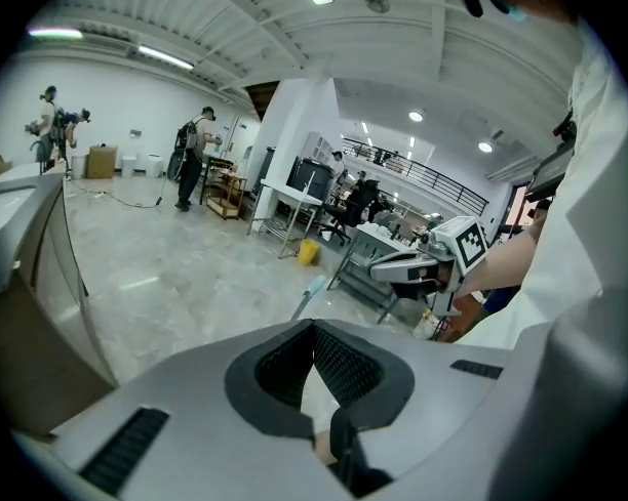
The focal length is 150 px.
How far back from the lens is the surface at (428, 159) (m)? 5.33 m
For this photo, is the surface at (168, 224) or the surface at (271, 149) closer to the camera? The surface at (168, 224)
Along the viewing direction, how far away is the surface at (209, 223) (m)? 1.82 m
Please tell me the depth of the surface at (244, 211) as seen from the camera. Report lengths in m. 2.35 m
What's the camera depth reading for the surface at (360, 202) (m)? 2.24 m
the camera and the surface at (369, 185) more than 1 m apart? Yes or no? Yes
